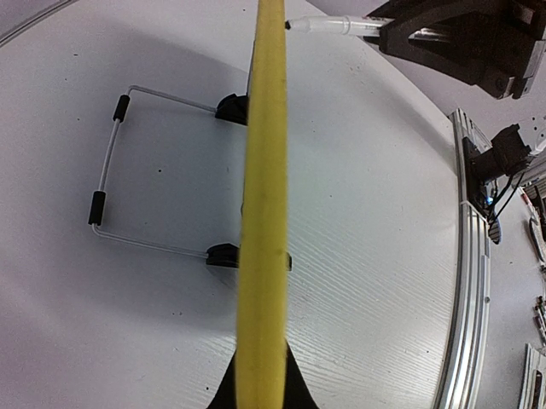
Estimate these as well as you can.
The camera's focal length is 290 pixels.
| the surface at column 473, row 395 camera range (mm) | 287 |
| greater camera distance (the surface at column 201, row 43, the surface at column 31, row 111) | surface at column 201, row 43 |
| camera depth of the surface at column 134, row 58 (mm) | 292 |
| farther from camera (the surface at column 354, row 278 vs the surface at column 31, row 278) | surface at column 354, row 278 |
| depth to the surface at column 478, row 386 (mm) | 296 |
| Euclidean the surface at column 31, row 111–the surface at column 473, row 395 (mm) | 674 |
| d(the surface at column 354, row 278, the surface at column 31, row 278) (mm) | 310 |
